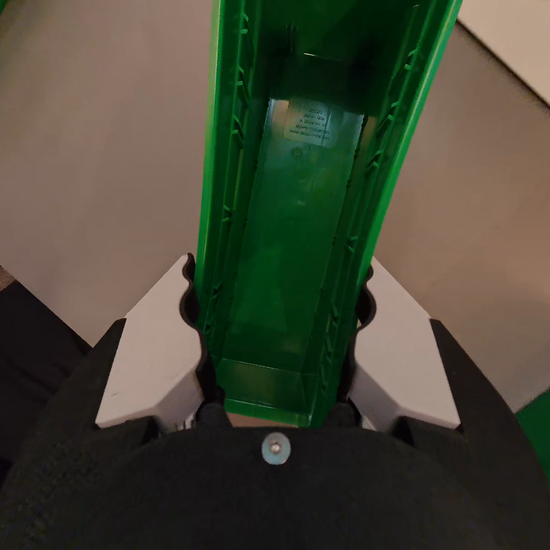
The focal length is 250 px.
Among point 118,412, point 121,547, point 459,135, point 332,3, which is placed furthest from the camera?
point 459,135

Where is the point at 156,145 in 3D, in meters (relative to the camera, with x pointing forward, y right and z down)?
(0.242, -0.114, -0.125)

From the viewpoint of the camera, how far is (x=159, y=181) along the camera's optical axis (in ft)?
0.81

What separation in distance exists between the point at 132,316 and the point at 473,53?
0.30m

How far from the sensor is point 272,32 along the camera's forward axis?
0.16m

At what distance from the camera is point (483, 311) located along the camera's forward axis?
0.22m

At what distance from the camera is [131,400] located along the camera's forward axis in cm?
6.2

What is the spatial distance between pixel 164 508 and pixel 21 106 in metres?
0.38

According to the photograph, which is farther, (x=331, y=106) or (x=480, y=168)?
(x=480, y=168)

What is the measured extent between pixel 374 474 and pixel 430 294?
22.0cm

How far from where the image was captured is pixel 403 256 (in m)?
0.23

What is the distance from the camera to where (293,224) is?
197 mm

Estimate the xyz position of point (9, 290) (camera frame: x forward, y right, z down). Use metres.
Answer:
(0.335, -0.351, 0.021)

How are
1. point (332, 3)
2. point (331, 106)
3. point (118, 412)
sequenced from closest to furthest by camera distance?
1. point (118, 412)
2. point (332, 3)
3. point (331, 106)

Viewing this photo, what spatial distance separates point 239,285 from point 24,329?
0.31m

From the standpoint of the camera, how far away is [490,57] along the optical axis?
0.638ft

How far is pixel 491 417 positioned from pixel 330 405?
0.10 meters

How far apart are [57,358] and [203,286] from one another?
0.31m

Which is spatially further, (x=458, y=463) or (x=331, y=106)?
(x=331, y=106)

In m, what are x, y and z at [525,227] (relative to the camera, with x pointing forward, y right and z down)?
(0.207, 0.212, -0.040)

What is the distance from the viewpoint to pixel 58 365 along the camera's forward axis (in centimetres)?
30.9

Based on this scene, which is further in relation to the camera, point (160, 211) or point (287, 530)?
point (160, 211)

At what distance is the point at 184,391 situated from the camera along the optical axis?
0.07m
